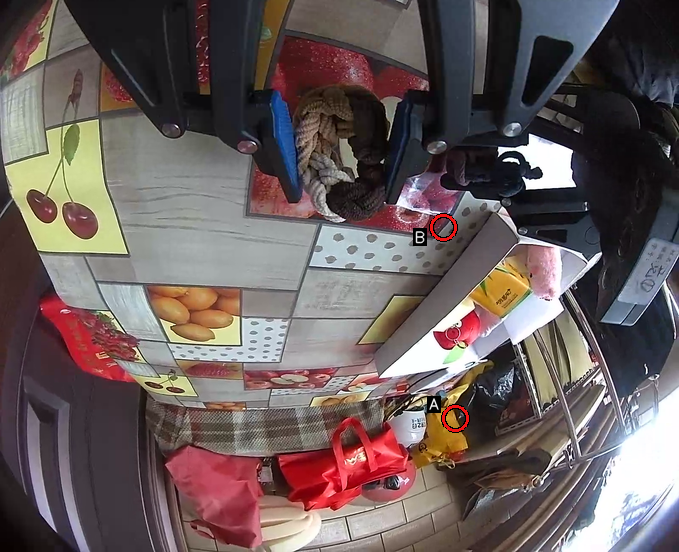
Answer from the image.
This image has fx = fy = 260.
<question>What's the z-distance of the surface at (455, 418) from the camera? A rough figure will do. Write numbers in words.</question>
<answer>thirty-six inches</answer>
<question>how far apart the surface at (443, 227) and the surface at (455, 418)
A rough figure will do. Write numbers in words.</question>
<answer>forty-two inches</answer>
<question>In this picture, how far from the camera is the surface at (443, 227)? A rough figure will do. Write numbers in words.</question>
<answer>nine inches</answer>
